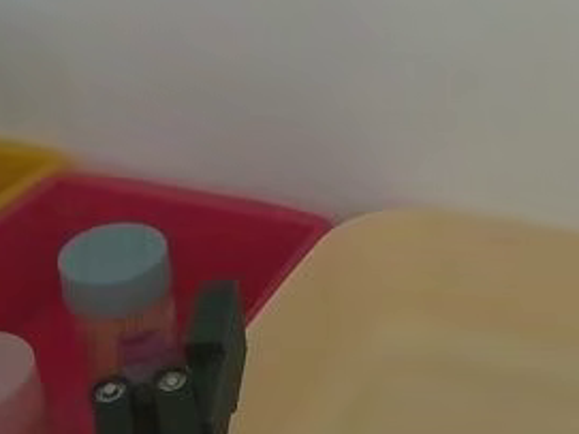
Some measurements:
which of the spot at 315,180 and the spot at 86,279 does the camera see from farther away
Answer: the spot at 315,180
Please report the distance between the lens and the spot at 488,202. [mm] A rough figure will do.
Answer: 430mm
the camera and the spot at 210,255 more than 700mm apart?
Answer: no
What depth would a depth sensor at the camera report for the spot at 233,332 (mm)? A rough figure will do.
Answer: 168mm
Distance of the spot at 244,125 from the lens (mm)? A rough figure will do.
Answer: 473mm
